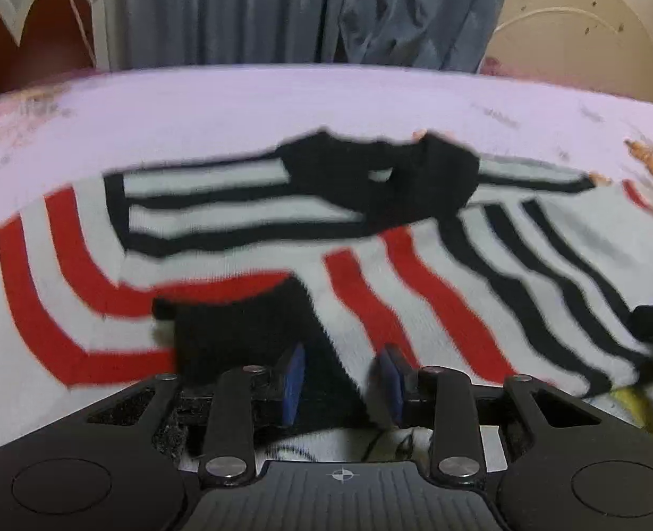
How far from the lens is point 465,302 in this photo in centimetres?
18.7

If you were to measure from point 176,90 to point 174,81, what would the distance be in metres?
0.03

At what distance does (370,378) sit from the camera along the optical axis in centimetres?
15.7

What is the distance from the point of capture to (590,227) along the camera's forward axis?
0.788 ft

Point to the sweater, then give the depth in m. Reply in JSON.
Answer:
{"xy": [396, 261], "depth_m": 0.207}

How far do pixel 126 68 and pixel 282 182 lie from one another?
54.51 inches

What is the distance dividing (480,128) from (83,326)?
37.4 cm

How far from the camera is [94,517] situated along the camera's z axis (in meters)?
0.04

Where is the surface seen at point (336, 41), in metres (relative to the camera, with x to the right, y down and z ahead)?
(0.027, -0.822, 1.300)

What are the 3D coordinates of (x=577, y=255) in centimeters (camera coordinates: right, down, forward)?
(16.5, -0.6, 22.5)

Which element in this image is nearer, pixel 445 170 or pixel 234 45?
pixel 445 170

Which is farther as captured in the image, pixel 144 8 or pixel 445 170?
pixel 144 8

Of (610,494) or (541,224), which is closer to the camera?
(610,494)

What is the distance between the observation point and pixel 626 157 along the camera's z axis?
0.39 metres

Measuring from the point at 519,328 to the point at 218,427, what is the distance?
0.515 ft

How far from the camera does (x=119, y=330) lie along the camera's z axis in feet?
0.53

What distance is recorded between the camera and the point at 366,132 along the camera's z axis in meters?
0.32

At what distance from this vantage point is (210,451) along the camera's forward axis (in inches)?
2.69
